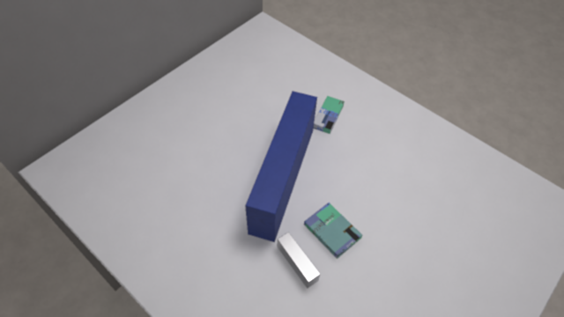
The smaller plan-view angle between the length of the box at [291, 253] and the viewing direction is 36 deg.
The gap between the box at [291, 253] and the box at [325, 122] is 25 centimetres.
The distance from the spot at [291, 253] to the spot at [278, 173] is 13 centimetres.
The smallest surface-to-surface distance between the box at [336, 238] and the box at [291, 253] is 4 centimetres.
